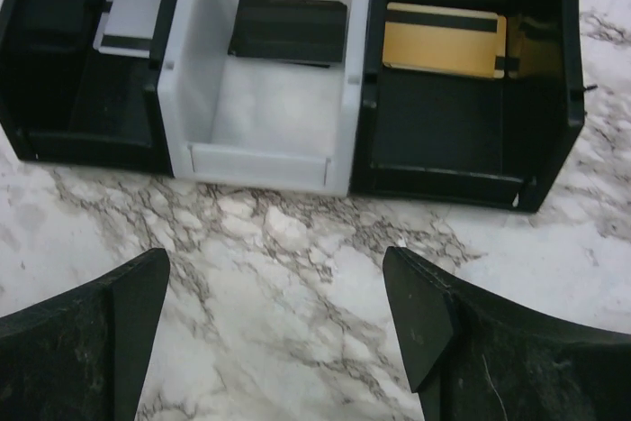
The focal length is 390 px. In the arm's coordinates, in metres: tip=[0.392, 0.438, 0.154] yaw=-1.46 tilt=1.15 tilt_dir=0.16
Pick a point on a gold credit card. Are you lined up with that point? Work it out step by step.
Gold credit card: pixel (441, 40)
Spot straight below the gripper: (301, 283)
Gap right in the picture ≈ 0.112 m
Gap up in the picture ≈ 0.182 m
Picture right, in the arm's axes = (cos(yaw), sin(yaw)) = (cos(-1.46), sin(-1.46)) = (0.111, -0.994)
Picture up, in the arm's axes = (-sin(yaw), cos(yaw)) = (0.994, 0.111)
Move = gap right * picture right + gap up * picture up = 0.112 * (0.111, -0.994) + 0.182 * (0.994, 0.111) = (0.193, -0.091) m
New position = tip + move = (0.392, 0.438) + (0.193, -0.091) = (0.585, 0.347) m
Length of the move = sqrt(0.193^2 + (-0.091)^2) = 0.213 m
Lined up (within 0.02 m)? 0.213 >= 0.02, so no
